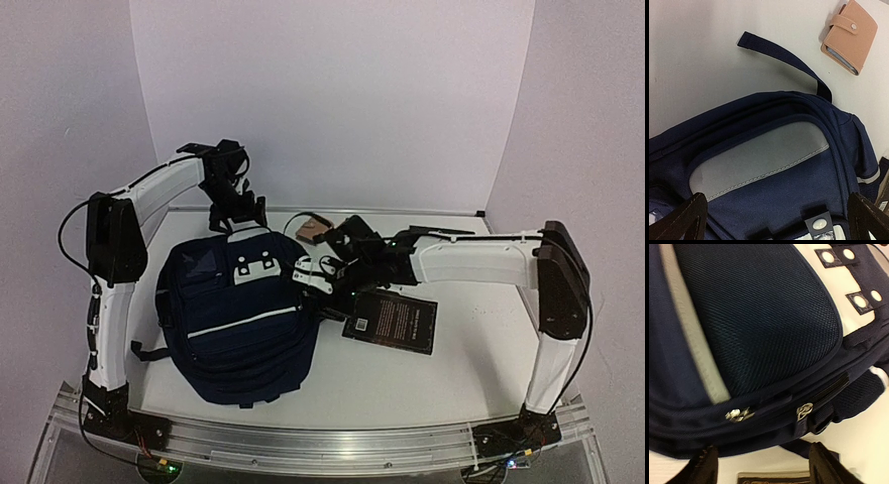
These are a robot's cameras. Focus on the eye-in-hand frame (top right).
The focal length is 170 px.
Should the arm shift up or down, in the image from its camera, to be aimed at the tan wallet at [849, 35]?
Up.
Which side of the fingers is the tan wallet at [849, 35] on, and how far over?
Right by 104 mm.
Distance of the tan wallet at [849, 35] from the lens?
219 mm.
